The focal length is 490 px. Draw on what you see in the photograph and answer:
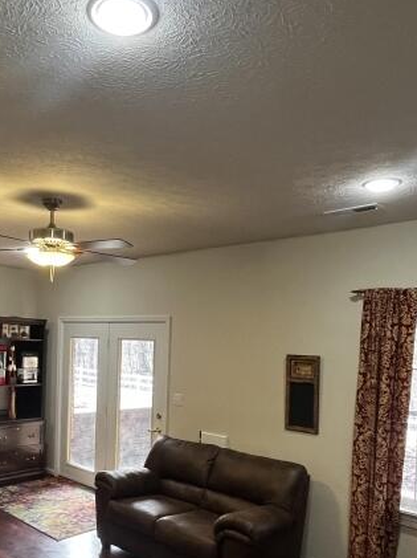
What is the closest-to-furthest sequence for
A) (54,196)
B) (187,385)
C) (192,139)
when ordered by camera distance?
(192,139) → (54,196) → (187,385)

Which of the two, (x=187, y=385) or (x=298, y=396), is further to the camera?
(x=187, y=385)

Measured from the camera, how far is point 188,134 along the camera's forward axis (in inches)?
89.0

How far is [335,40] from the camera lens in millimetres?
1630

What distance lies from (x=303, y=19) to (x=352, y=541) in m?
3.42

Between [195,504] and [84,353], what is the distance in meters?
2.60

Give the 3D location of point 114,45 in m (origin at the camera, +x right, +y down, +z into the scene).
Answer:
(-0.30, -0.70, 1.62)

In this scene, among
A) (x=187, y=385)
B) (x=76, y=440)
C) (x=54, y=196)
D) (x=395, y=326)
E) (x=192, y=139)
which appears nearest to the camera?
(x=192, y=139)

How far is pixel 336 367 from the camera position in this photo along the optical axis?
12.9 ft

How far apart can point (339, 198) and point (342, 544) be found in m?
2.55

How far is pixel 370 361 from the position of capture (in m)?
3.67

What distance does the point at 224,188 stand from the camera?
3.02 metres

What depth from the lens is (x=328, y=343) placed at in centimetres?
400

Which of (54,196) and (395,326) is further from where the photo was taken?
(395,326)

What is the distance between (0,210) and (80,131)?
1.50m

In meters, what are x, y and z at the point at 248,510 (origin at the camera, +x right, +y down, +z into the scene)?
(0.28, 1.63, 3.31)

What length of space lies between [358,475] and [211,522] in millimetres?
1130

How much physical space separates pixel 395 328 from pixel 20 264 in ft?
14.1

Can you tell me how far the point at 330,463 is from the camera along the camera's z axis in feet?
12.6

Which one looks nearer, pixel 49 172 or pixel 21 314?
pixel 49 172

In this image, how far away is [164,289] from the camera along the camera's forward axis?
5135mm

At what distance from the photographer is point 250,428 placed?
4.28 metres

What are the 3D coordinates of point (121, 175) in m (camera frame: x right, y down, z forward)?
(-0.49, -0.55, 2.76)
